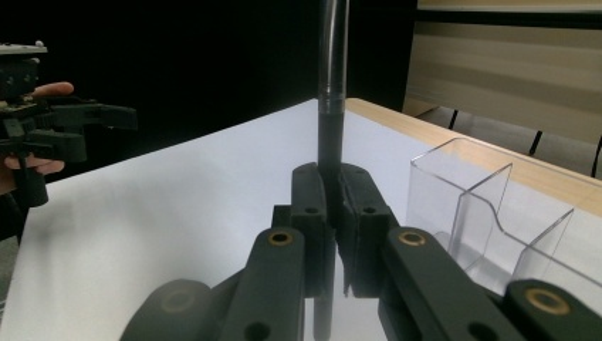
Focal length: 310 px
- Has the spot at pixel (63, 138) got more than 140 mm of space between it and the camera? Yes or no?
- yes
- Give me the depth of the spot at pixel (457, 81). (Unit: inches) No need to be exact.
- roughly 58 in
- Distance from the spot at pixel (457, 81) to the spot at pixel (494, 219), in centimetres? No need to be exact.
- roughly 150 cm
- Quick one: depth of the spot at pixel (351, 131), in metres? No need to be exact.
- roughly 0.50 m
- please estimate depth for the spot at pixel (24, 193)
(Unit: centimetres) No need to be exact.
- roughly 31 cm
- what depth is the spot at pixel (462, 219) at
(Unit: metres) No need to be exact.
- roughly 0.20 m
